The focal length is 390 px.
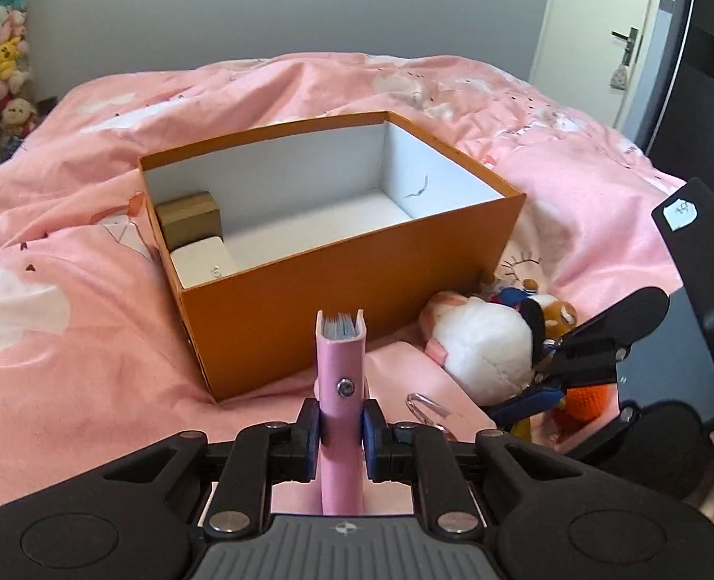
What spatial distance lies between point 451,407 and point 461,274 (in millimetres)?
141

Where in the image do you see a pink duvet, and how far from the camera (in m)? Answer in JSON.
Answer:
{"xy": [30, 291], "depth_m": 0.225}

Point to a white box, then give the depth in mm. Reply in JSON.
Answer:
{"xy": [202, 265], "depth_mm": 342}

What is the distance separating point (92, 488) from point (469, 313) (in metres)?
0.280

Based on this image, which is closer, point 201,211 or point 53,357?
point 53,357

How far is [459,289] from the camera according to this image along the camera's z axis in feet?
1.200

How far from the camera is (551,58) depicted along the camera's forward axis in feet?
6.814

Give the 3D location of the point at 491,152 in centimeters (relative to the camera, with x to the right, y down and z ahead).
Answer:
(23.2, -24.1, 61.6)

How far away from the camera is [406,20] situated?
6.050 ft

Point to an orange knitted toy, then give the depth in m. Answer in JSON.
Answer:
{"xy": [588, 400], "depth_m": 0.253}

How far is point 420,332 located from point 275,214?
0.233m

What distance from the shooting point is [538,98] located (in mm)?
1124

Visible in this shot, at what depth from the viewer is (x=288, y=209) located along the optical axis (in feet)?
1.537

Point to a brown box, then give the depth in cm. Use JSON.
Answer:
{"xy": [187, 218], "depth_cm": 34.8}

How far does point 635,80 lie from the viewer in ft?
5.105

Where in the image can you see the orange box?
(344, 307)

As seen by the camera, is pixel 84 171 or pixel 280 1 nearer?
pixel 84 171

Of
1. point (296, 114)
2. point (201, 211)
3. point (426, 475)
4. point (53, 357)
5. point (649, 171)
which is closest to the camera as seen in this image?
point (426, 475)

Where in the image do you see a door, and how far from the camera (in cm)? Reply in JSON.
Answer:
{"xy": [599, 31], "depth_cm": 163.9}

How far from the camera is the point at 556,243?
1.324 ft

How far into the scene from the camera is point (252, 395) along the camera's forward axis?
0.280 m

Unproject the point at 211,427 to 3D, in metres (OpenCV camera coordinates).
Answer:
(-0.098, 0.091, 0.236)

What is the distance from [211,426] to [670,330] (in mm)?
282
